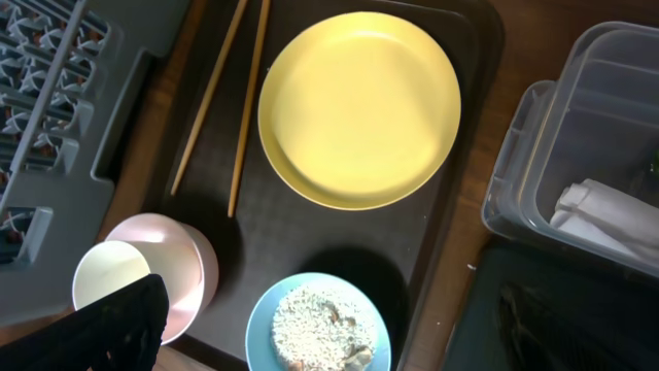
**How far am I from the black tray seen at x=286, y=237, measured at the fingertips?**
0.236 m

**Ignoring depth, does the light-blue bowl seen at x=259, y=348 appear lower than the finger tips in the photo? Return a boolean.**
true

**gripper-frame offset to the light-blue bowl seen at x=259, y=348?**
left by 0.059 m, down by 0.179 m and forward by 0.131 m

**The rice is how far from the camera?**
0.295 m

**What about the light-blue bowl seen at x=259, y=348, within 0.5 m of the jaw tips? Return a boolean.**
true

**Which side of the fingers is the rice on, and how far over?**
left by 0.003 m

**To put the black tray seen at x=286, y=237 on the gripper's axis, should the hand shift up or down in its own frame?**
down

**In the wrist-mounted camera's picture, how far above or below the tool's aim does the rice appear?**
down by 0.166 m

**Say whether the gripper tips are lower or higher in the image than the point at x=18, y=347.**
higher

